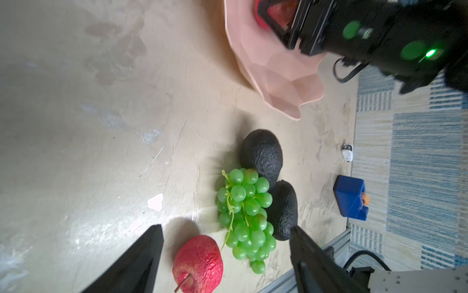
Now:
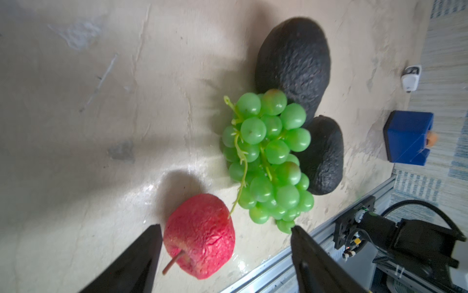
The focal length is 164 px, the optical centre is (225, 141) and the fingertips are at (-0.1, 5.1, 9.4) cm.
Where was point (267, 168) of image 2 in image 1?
[245, 217]
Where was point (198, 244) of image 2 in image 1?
[201, 268]
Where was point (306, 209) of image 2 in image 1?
[271, 250]
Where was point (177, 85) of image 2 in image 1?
[193, 160]
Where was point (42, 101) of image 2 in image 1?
[122, 171]
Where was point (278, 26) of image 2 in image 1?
[253, 132]
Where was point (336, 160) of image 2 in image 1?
[291, 213]
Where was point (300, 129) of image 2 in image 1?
[266, 193]
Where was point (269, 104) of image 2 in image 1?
[248, 177]
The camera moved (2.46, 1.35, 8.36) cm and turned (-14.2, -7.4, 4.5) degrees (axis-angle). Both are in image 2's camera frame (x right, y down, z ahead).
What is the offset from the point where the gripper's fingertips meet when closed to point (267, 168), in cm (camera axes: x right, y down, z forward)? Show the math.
In image 1: (245, 217)
Lens distortion: small
Without the rotation = (245, 217) rotated by (14.2, 7.4, -4.5) degrees = (269, 171)
Parallax in y = 171 - 168 = 3 px, too small to triangulate
Depth by eye ≈ 13.9 cm
Right of the camera ≈ 3.6 cm
Down from the camera ≈ 2.1 cm
From the fingertips = (right, down, depth) - fingertips = (3.6, 2.1, 13.9) - (-0.1, 5.1, 9.4) = (3.7, -3.0, 4.5) cm
Between the fingers? no
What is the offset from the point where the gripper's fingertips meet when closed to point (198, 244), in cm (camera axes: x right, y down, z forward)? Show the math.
In image 1: (201, 268)
Lens distortion: small
Without the rotation = (201, 268) rotated by (14.2, 7.4, -4.5) degrees = (231, 212)
Parallax in x = 231 - 198 = 33 px
Pixels from centre = 231 - 225 = 6 px
Depth = (focal length · move right - pixels from centre · move ahead) / parallax = (164 · 2.46 - 6 · 8.36) / 33 = (403.44 - 50.16) / 33 = 353.28 / 33 = 10.7 cm
Right of the camera ≈ -1.7 cm
Down from the camera ≈ 6.3 cm
From the fingertips = (right, down, depth) - fingertips = (-1.7, 6.3, 10.7) - (-0.1, 5.1, 9.4) = (-1.6, 1.2, 1.3) cm
Between the fingers? maybe
